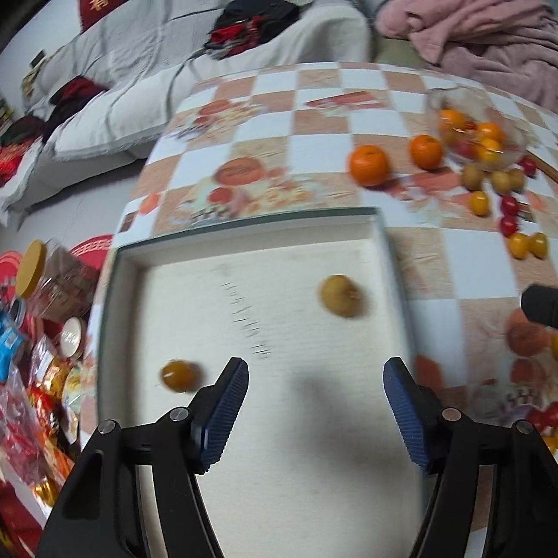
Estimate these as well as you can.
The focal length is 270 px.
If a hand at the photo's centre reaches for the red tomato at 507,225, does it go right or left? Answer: Right
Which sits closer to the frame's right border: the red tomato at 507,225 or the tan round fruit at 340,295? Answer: The red tomato
